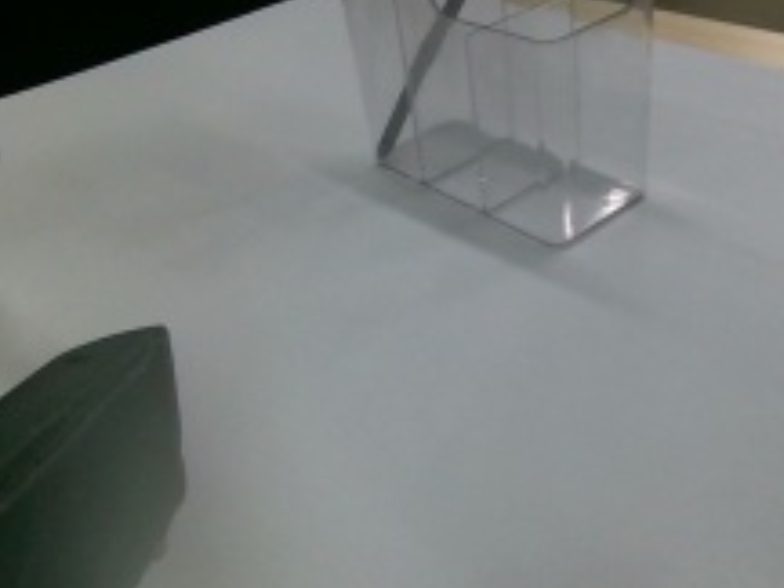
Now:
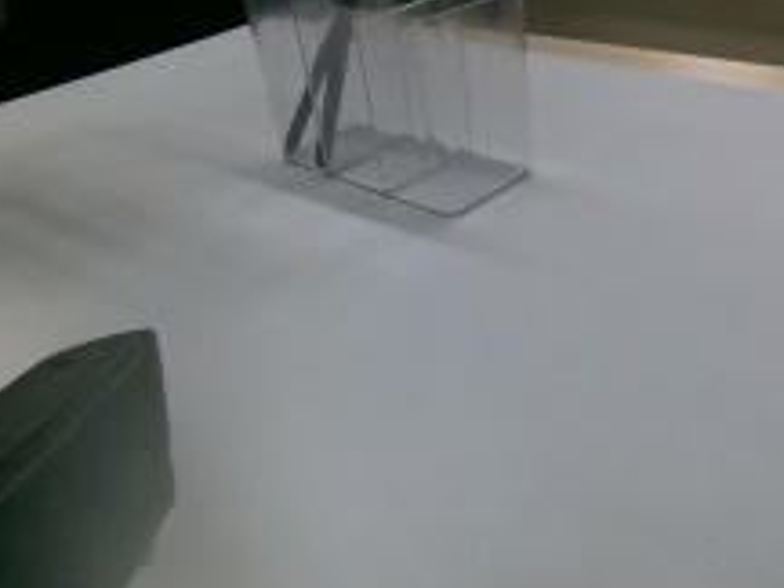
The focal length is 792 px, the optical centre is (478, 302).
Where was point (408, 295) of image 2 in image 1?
[512, 345]
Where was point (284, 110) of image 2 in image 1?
[379, 108]
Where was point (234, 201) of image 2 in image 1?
[322, 208]
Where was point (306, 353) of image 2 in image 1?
[404, 412]
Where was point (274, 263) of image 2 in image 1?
[366, 291]
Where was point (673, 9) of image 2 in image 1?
out of view
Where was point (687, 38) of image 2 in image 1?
out of view
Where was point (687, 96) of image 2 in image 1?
out of view
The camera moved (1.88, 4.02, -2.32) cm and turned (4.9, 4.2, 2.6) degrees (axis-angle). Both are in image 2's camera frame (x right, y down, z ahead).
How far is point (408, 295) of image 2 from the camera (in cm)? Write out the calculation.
In image 1: (512, 345)
Lens distortion: small
Corrected for the turn = (512, 345) rotated by (-4.9, -4.2, -2.6) degrees = (457, 413)
Disparity in y = 413 − 295 = 118 px
Pixels from centre = 413 − 302 = 111 px
Depth = (focal length × move down − pixels from centre × move ahead) ÷ disparity = (792 × 4.02 − 111 × (-2.32)) ÷ 118 = (3183.84 − (-257.52)) ÷ 118 = 3441.36 ÷ 118 = 29.2 cm
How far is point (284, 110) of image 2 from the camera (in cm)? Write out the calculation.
In image 1: (379, 108)
Lens distortion: small
Corrected for the turn = (379, 108) rotated by (-4.9, -4.2, -2.6) degrees = (314, 183)
Disparity in y = 183 − 110 = 73 px
Pixels from centre = 183 − 302 = -119 px
Depth = (focal length × move down − pixels from centre × move ahead) ÷ disparity = (792 × 4.02 − (-119) × (-2.32)) ÷ 73 = (3183.84 − 276.08) ÷ 73 = 2907.76 ÷ 73 = 39.8 cm
